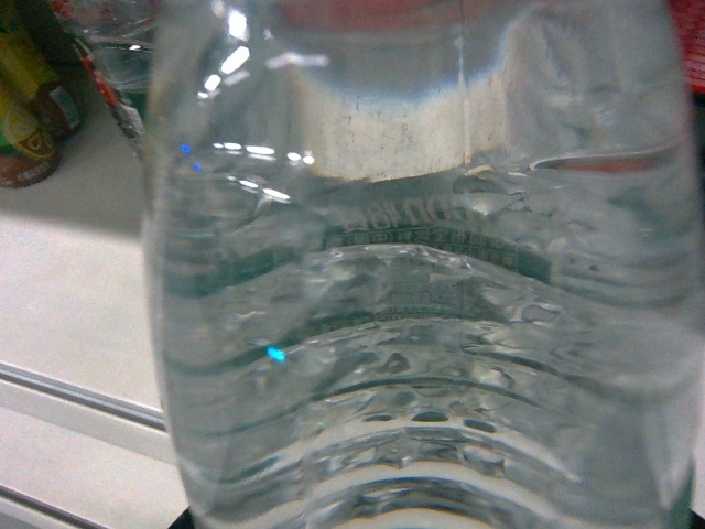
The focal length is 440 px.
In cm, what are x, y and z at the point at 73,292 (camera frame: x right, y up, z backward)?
(-19.9, -1.3, -30.2)

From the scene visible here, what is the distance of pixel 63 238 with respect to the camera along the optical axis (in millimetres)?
340

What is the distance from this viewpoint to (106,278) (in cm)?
30.8

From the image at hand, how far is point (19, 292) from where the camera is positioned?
1.004ft

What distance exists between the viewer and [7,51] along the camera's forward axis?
36.5 centimetres

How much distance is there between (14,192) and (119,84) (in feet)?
0.764

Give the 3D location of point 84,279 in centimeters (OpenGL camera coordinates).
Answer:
(-19.6, -0.4, -30.9)

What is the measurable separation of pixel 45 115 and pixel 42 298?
20.2 cm

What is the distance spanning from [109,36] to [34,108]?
23.1 cm

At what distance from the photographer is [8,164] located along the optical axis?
0.367 m

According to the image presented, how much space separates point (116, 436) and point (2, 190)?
0.283 meters

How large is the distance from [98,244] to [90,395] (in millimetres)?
132

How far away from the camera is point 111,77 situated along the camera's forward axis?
233mm

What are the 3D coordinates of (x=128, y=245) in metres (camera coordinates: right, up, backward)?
(-0.175, 0.021, -0.329)

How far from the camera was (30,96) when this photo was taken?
0.386 m

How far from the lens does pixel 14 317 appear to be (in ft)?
0.954

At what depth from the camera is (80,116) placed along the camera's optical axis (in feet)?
1.466
